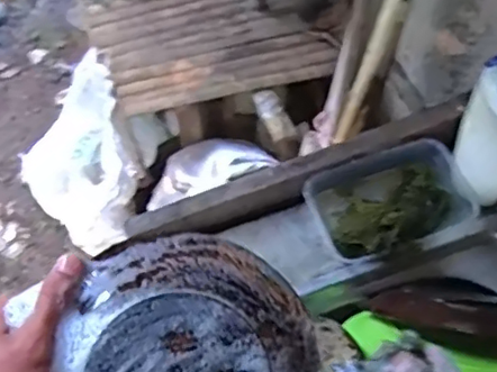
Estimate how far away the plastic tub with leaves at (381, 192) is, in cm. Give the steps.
Endpoints: (318, 228), (460, 175)
True span ≈ 17.1 cm
Span in pixels = √((460 − 318)² + (228 − 175)²) = 152 px
Focal length ≈ 650 px
Depth = focal length × true span / span in pixels = 650 × 17.1 / 152 = 73.1 cm
